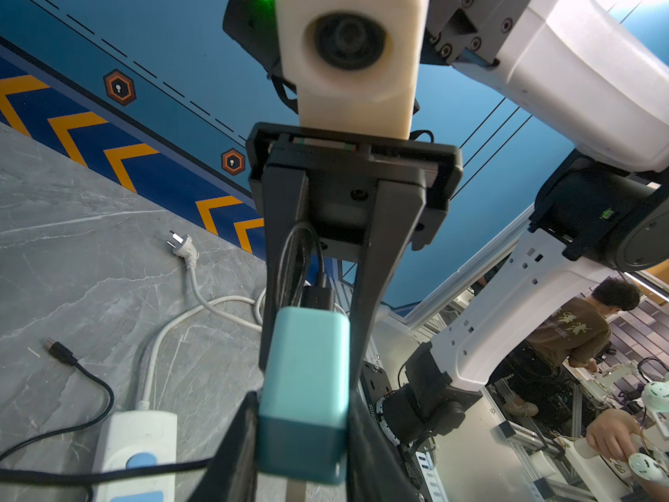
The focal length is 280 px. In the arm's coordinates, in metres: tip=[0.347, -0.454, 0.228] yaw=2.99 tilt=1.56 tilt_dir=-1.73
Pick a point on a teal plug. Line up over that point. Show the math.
Teal plug: pixel (305, 391)
Going straight down, the gripper lands at: (304, 404)
Gap right in the image ≈ -0.008 m
Gap up in the image ≈ -0.005 m (measured in the arm's xy plane; from this camera angle, the point appears above the landing spot)
Image right, in the arm's axes = (cos(yaw), sin(yaw)) = (cos(2.99), sin(2.99)) = (-0.989, 0.151)
Image up, in the arm's axes = (-sin(yaw), cos(yaw)) = (-0.151, -0.989)
Move = gap right · image right + gap up · image up = -0.008 · (-0.989, 0.151) + (-0.005) · (-0.151, -0.989) = (0.009, 0.004) m
Goal = tip + move = (0.347, -0.454) + (0.009, 0.004) = (0.356, -0.450) m
Distance to move = √(0.009² + 0.004²) = 0.010 m
Lined up before moving (within 0.02 m)? 0.010 < 0.02, so yes
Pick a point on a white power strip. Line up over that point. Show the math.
White power strip: pixel (137, 434)
Going straight down, the gripper lands at: (304, 404)
Gap right in the image ≈ -0.029 m
Gap up in the image ≈ 0.067 m (measured in the arm's xy plane; from this camera angle, the point appears below the landing spot)
Image right, in the arm's axes = (cos(yaw), sin(yaw)) = (cos(2.99), sin(2.99)) = (-0.989, 0.151)
Image up, in the arm's axes = (-sin(yaw), cos(yaw)) = (-0.151, -0.989)
Move = gap right · image right + gap up · image up = -0.029 · (-0.989, 0.151) + 0.067 · (-0.151, -0.989) = (0.019, -0.071) m
Goal = tip + move = (0.347, -0.454) + (0.019, -0.071) = (0.366, -0.525) m
Distance to move = √(0.019² + (-0.071)²) = 0.073 m
Lined up before moving (within 0.02 m)? 0.073 ≥ 0.02, so no
